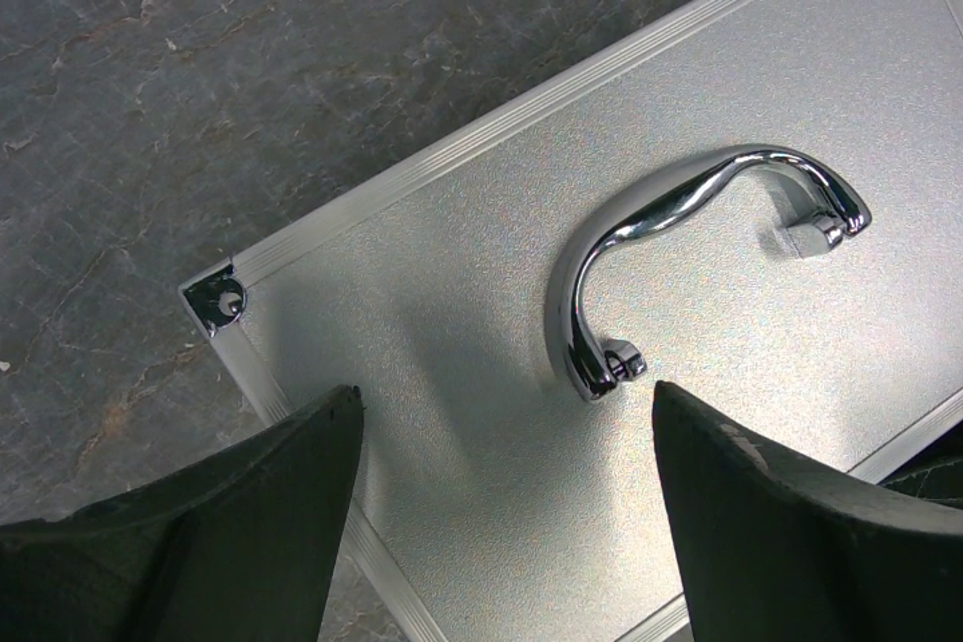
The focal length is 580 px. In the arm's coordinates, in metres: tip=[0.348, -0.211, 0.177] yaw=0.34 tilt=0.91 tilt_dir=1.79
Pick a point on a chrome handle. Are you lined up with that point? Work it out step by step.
Chrome handle: at (607, 364)
Spot straight below the gripper: (499, 391)
Error right in the picture ≈ 0.028 m
Error up in the picture ≈ 0.008 m
Picture right, in the arm's axes = (cos(yaw), sin(yaw)) = (cos(0.34), sin(0.34)) = (0.943, 0.333)
Picture up, in the arm's axes = (-sin(yaw), cos(yaw)) = (-0.333, 0.943)
Move = error right × picture right + error up × picture up = 0.028 × (0.943, 0.333) + 0.008 × (-0.333, 0.943) = (0.024, 0.017) m
Target = tip + move = (0.348, -0.211) + (0.024, 0.017) = (0.372, -0.194) m
Distance to move = √(0.024² + 0.017²) = 0.029 m
Lined up (within 0.02 m)? 0.029 ≥ 0.02, so no
